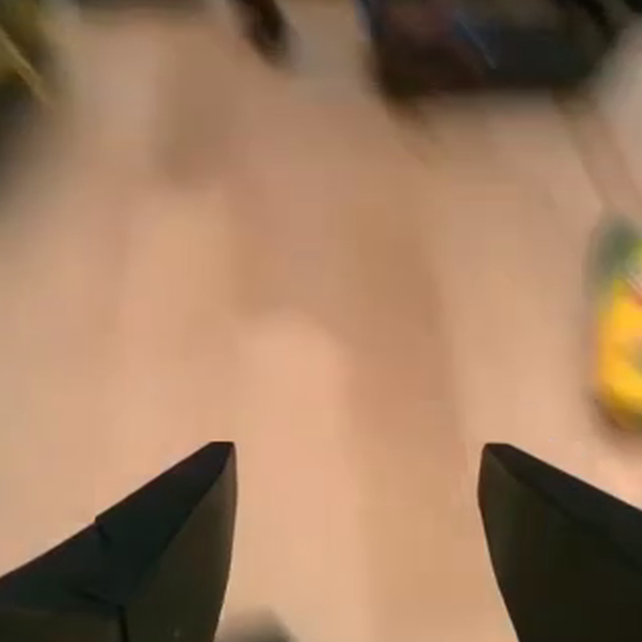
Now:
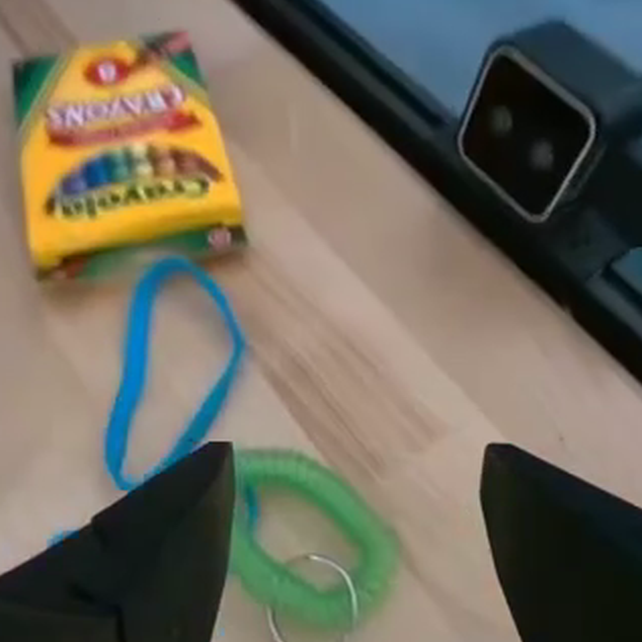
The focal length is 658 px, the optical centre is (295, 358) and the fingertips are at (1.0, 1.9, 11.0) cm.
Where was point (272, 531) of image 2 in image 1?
out of view
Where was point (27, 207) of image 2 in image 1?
[605, 349]
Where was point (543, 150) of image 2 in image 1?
out of view
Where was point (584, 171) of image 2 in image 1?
out of view
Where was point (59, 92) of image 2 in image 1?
out of view
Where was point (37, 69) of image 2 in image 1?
[632, 238]
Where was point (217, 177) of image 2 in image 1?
out of view
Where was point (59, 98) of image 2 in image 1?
out of view
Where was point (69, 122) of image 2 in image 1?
out of view
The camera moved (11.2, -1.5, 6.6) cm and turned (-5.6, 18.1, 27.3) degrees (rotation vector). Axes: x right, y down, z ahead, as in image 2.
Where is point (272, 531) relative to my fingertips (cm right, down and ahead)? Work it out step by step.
Same point in image 1: out of view, so can't triangulate
Depth by eye ≈ 17.7 cm
Right of the camera = (x - centre x) × depth / focal length = (272 - 295) × 17.7 / 658 = -0.6 cm
Down from the camera = (y - centre y) × depth / focal length = (531 - 358) × 17.7 / 658 = 4.7 cm
From the fingertips = (right, down, depth) - fingertips = (-0.6, 4.7, 17.7) - (1.0, 1.9, 11.0) = (-1.6, 2.8, 6.7) cm
Between the fingers? no
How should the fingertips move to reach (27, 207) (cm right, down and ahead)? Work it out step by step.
Same point in image 1: (605, 349)
Lens distortion: small
Corrected for the turn = (605, 349) rotated by (5.6, -18.1, -27.3) degrees = (337, 205)
Parallax in x = 337 - 27 = 310 px
Pixels from centre = 337 - 295 = 42 px
Depth = (focal length × move right - pixels from centre × move ahead) / parallax = (658 × 11.2 - 42 × 6.6) / 310 = (7369.6 - 277.2) / 310 = 7092.4 / 310 = 22.9 cm
Right of the camera = (x - centre x) × depth / focal length = (27 - 295) × 22.9 / 658 = -9.3 cm
Down from the camera = (y - centre y) × depth / focal length = (207 - 358) × 22.9 / 658 = -5.3 cm
From the fingertips = (right, down, depth) - fingertips = (-9.3, -5.3, 22.9) - (1.0, 1.9, 11.0) = (-10.3, -7.2, 11.9) cm
Between the fingers? no
